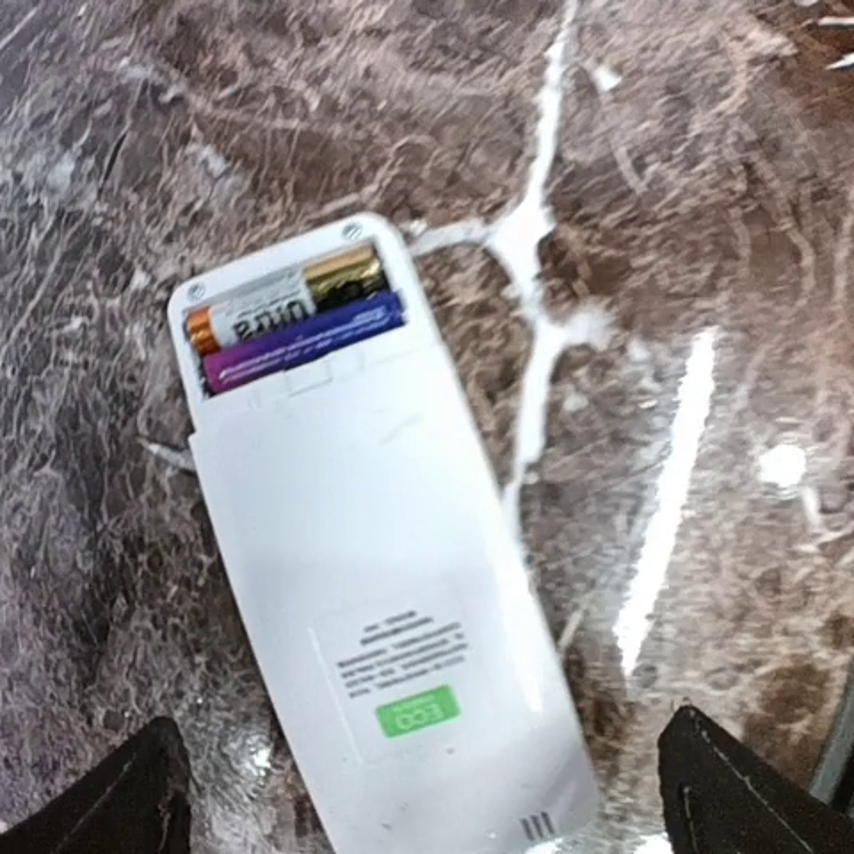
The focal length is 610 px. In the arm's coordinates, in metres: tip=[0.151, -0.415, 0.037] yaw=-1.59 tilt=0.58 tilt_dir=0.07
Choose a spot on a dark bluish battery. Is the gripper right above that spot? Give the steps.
Dark bluish battery: at (349, 324)
Going straight down, the gripper lands at: (430, 730)
Offset right in the image ~ -0.016 m
Offset up in the image ~ 0.079 m
Image right, in the arm's axes = (cos(yaw), sin(yaw)) = (cos(-1.59), sin(-1.59)) = (-0.019, -1.000)
Image up, in the arm's axes = (-sin(yaw), cos(yaw)) = (1.000, -0.019)
Move = offset right * image right + offset up * image up = -0.016 * (-0.019, -1.000) + 0.079 * (1.000, -0.019) = (0.079, 0.014) m
Goal = tip + move = (0.151, -0.415) + (0.079, 0.014) = (0.230, -0.401) m
Length of the move = sqrt(0.079**2 + 0.014**2) = 0.080 m
Lined up (within 0.02 m)? 0.080 >= 0.02, so no
